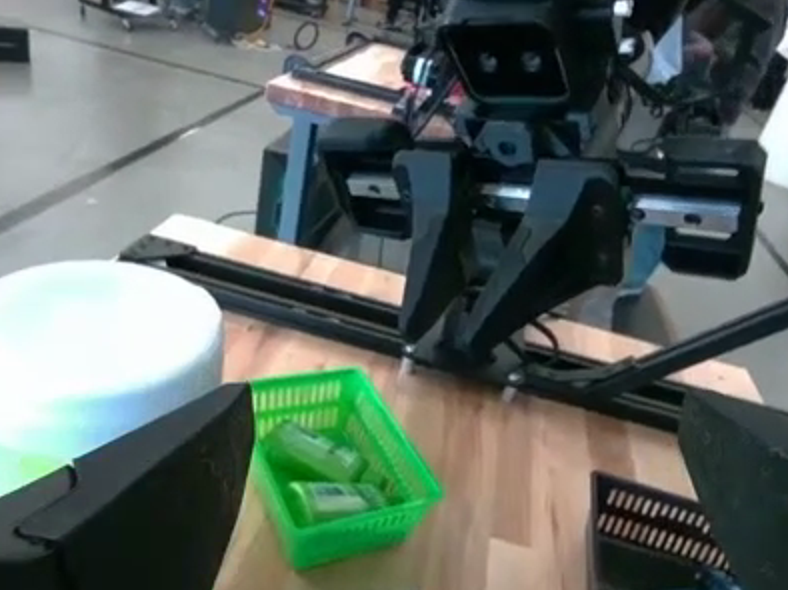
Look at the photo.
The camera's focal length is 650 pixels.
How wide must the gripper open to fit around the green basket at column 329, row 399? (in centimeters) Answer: approximately 11.8 centimeters
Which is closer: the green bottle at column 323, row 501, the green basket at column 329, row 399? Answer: the green bottle
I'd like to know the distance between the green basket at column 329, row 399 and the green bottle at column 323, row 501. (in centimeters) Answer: approximately 13.6 centimeters
